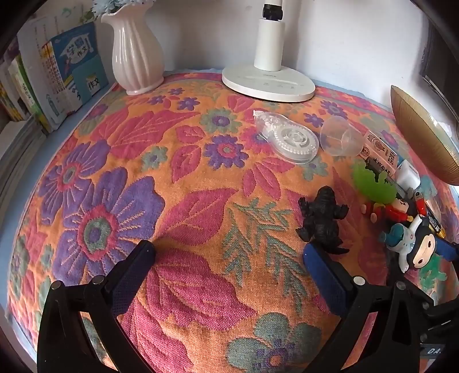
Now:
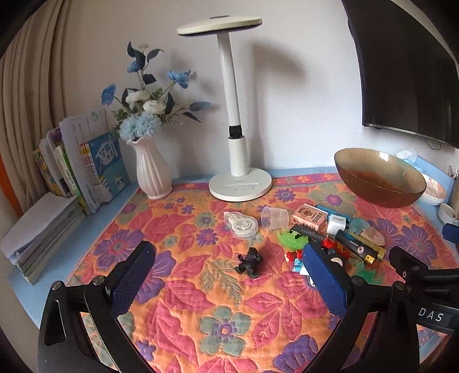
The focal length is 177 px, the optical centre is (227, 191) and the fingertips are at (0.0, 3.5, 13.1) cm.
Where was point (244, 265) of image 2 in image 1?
[316, 223]
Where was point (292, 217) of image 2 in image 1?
[361, 144]
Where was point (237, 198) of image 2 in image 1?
[270, 96]
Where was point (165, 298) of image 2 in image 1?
[147, 295]
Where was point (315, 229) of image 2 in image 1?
[391, 174]
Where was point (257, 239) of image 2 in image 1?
[318, 168]
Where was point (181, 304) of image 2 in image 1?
[183, 311]
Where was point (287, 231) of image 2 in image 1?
[360, 166]
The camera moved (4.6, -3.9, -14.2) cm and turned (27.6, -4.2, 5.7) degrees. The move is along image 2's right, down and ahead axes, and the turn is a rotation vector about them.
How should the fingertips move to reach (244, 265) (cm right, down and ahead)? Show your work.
Match in image 1: (316, 223)
Lens distortion: noticeable, but triangulation still works here
With the camera's turn undone = (316, 223) rotated by (-27.6, 4.2, -5.7) degrees = (365, 319)
Shift in x = 365 - 244 = 121 px
Pixels from centre = 365 - 227 = 138 px
Depth = (focal length · move right - pixels from centre · move ahead) / shift = (177 · 4.6 - 138 · (-14.2)) / 121 = (814.2 - (-1959.6)) / 121 = 2773.8 / 121 = 22.9 cm
Right of the camera ≈ 2.3 cm
Down from the camera ≈ 10.2 cm
From the fingertips = (right, down, depth) - fingertips = (2.3, 10.2, 22.9) - (0.0, 3.5, 13.1) = (2.3, 6.7, 9.8) cm
Would closing now pinch that exact spot? no
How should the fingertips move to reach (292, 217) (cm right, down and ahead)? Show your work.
Match in image 1: (361, 144)
Lens distortion: too large to triangulate
Estimated depth ≈ 29.7 cm
Right of the camera ≈ 11.5 cm
Down from the camera ≈ 4.6 cm
From the fingertips = (right, down, depth) - fingertips = (11.5, 4.6, 29.7) - (0.0, 3.5, 13.1) = (11.5, 1.1, 16.6) cm
Would closing now pinch that exact spot? no
